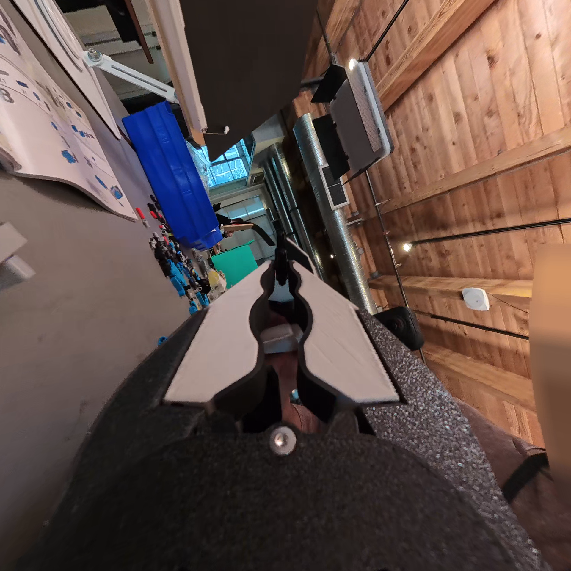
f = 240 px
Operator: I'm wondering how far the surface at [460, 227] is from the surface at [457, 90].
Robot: 4.5 ft
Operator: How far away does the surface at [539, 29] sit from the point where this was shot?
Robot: 5.7 ft
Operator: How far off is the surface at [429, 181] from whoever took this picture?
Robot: 9.8 ft
